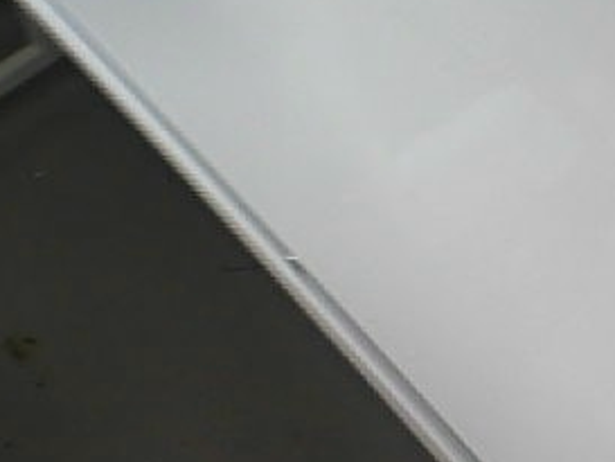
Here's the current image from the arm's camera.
Relative to the camera, the spot at pixel x=566, y=427 sits at a depth of 42.3 cm.
The camera sees the spot at pixel x=5, y=32 at a depth of 125.4 cm.
From the camera, the spot at pixel x=16, y=156 is more distant than the spot at pixel x=366, y=167 by 79.5 cm.
From where the picture was taken, the spot at pixel x=287, y=77 is about 46.9 cm away.
distance from the spot at pixel x=16, y=156 to the spot at pixel x=366, y=167 is roughly 87.2 cm
Seen from the camera, the spot at pixel x=122, y=445 lies at a depth of 111.2 cm.
The camera sees the spot at pixel x=602, y=368 at a depth of 40.4 cm.
